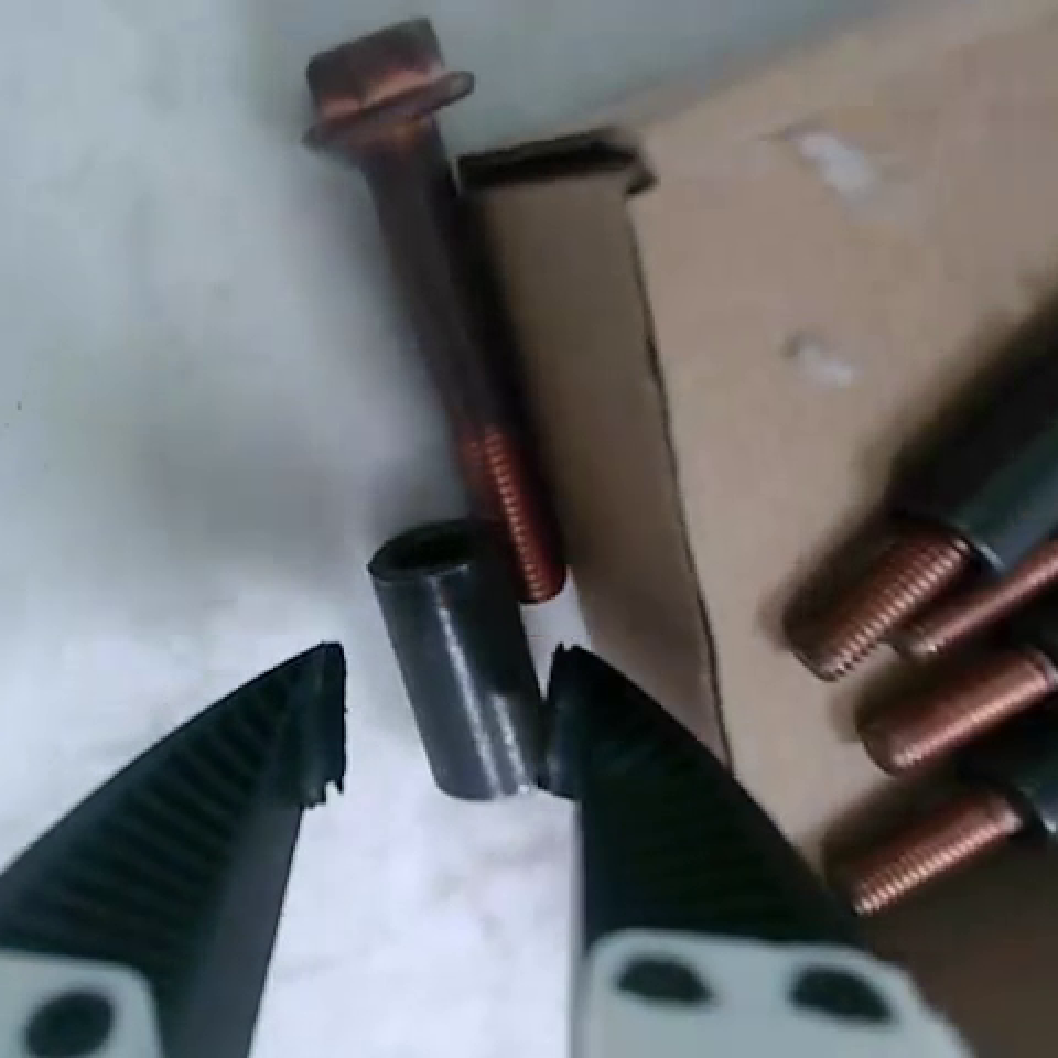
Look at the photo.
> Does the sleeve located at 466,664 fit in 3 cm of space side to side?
Yes.
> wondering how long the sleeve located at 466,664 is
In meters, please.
0.038 m.
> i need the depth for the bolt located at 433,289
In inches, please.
4.8 in.
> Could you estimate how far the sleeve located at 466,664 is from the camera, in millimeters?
127 mm.
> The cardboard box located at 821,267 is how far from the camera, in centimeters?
14.1 cm.
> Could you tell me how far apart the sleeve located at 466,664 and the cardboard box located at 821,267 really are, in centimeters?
7.6 cm.
